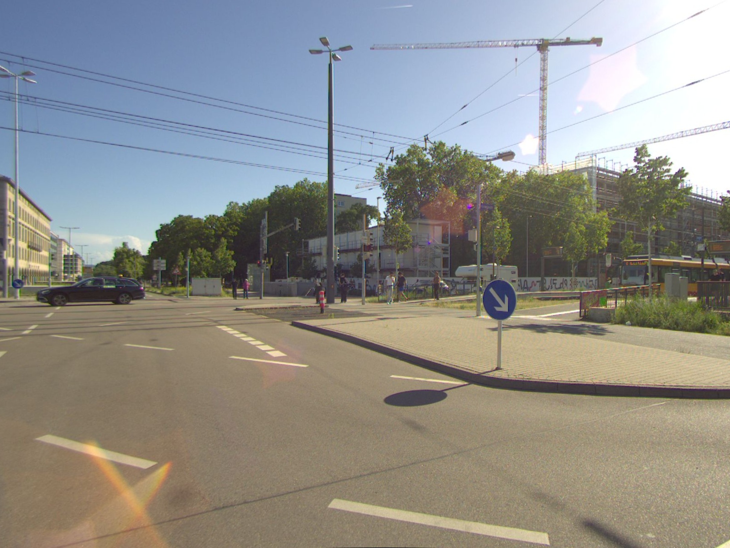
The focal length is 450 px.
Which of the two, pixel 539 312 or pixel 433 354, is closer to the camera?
pixel 433 354

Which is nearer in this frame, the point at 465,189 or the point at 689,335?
the point at 689,335

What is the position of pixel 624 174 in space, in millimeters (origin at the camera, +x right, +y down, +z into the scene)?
(9228, -3383, 15587)

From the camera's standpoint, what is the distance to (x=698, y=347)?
8878mm

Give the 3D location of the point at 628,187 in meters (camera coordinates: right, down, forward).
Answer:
(9.50, -2.99, 15.83)

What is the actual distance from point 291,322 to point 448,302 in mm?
11836

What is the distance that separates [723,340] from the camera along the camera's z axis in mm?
9866

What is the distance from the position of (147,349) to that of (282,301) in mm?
12754

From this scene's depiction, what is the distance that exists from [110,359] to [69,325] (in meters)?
5.75

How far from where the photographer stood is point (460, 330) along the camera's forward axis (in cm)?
991

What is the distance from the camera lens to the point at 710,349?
28.2ft

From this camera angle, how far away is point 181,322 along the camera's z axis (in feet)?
42.1

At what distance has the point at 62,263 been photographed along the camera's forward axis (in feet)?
231

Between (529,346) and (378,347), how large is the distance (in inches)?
111

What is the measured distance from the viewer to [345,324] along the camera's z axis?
36.8 ft

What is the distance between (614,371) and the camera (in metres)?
6.31

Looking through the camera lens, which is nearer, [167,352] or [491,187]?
[167,352]

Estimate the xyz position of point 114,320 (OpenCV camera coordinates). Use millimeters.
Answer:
(-7212, 1282, 13300)

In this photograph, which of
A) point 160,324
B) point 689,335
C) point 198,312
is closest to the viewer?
point 689,335

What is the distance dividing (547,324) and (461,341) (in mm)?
4669

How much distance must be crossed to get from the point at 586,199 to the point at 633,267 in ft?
125

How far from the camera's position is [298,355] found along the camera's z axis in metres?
7.92

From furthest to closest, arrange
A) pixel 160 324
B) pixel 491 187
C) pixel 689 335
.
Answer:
pixel 491 187 → pixel 160 324 → pixel 689 335
